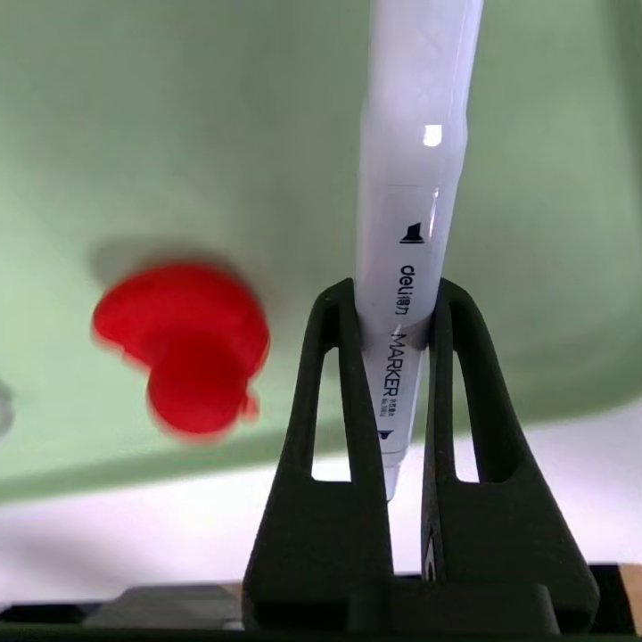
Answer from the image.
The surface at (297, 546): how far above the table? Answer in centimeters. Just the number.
9.7

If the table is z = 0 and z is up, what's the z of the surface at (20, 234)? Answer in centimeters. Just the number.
0.0

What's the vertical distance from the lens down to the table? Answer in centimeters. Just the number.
12.6

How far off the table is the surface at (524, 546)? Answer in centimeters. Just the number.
9.3

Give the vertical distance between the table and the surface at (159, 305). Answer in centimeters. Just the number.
2.2

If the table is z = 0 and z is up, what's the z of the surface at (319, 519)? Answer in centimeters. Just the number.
9.2

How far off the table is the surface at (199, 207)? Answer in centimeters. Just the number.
0.0

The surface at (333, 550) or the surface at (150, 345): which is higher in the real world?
surface at (333, 550)

